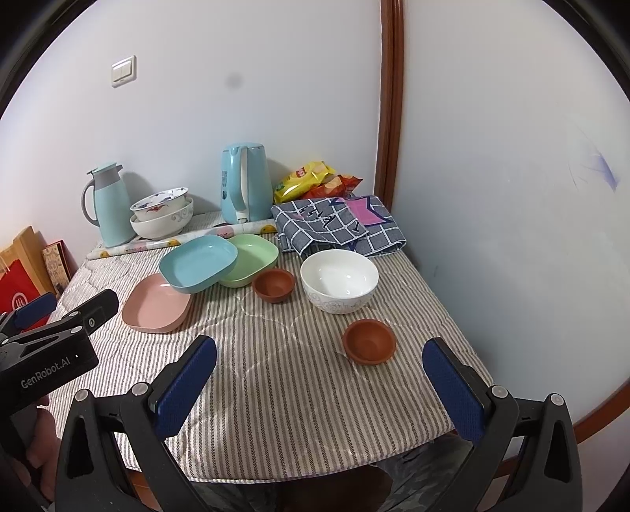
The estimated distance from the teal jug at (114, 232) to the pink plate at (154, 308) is 0.371 m.
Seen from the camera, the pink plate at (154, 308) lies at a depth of 0.370 m.
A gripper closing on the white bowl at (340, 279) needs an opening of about 0.120 m.
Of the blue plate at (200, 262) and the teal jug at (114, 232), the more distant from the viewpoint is the teal jug.
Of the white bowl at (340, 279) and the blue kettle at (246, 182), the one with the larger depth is the blue kettle.
